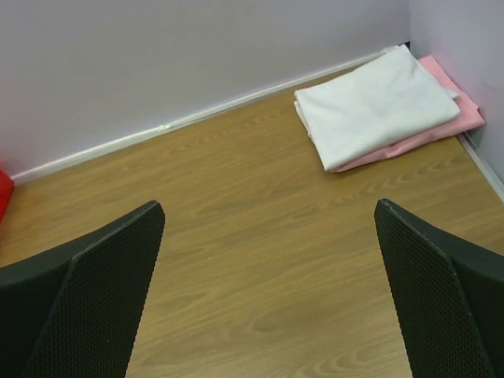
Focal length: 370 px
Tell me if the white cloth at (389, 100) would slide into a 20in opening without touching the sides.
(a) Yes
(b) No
(a) Yes
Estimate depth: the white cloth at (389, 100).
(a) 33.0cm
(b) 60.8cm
(b) 60.8cm
